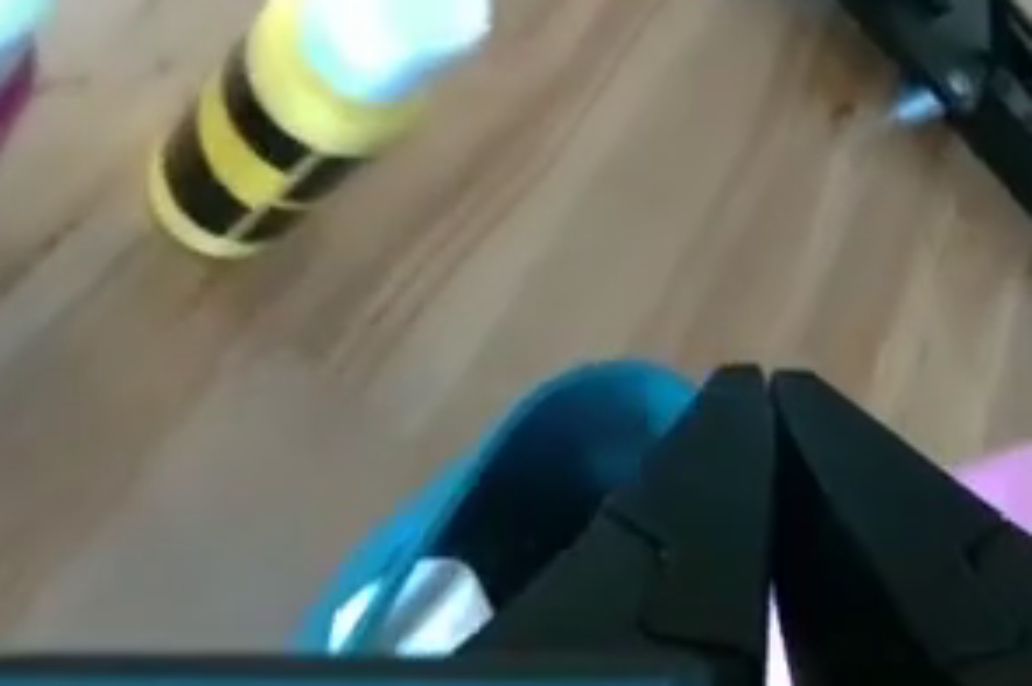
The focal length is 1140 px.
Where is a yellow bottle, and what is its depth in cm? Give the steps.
Pixel: (372, 19)
Opposite edges: (250, 32), (383, 146)
Size in pixels = √((383 - 250)² + (146 - 32)²) = 175 px
True size ≈ 3.1 cm
Distance = focal length · true size / size in pixels = 1140 · 3.1 / 175 = 20.2 cm
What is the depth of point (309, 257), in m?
0.270
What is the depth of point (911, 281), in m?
0.417
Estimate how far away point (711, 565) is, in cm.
6.7
